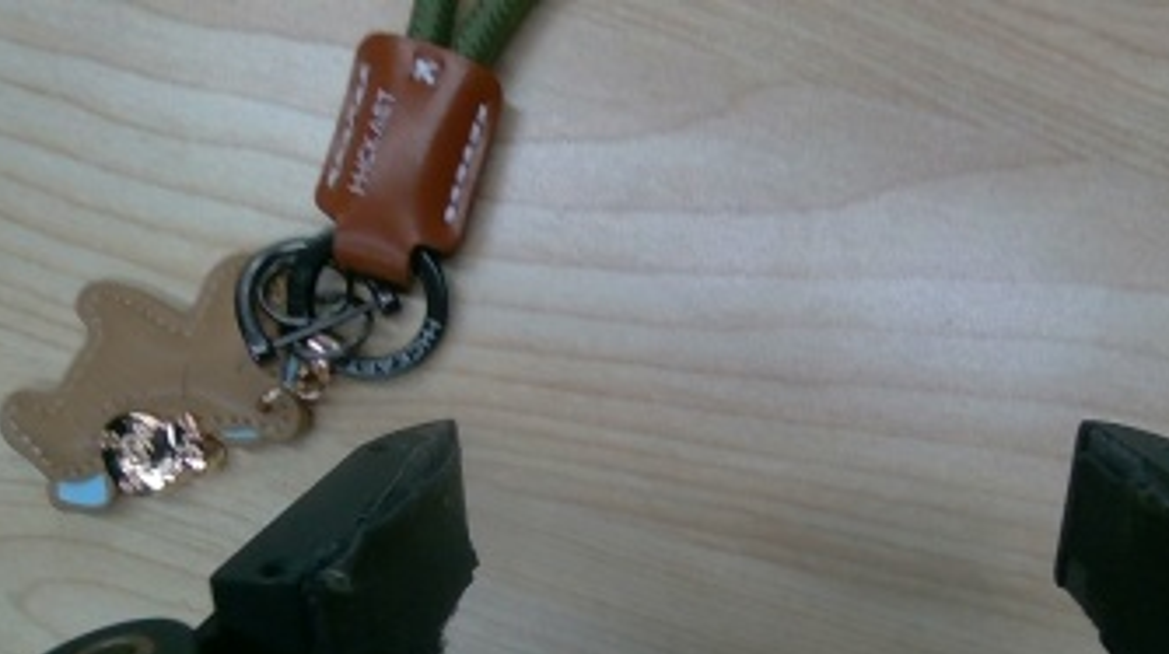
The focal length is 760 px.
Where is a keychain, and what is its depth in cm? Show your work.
Location: (190, 382)
Edge pixels: (54, 503), (502, 105)
Apparent size = √((502 - 54)² + (503 - 105)²) = 599 px
Actual size ≈ 10.9 cm
Depth = focal length × actual size / apparent size = 760 × 10.9 / 599 = 13.8 cm
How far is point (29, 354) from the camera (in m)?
0.141
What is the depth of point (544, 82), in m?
0.139
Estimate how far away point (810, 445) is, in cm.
13.8
